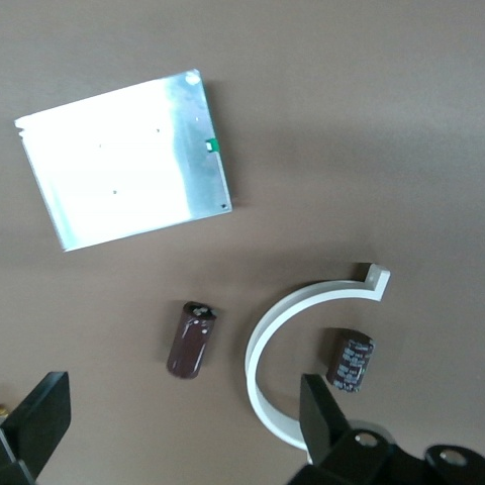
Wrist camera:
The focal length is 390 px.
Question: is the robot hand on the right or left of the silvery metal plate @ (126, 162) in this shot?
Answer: right

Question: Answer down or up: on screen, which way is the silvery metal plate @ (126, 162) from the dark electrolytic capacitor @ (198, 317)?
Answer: up

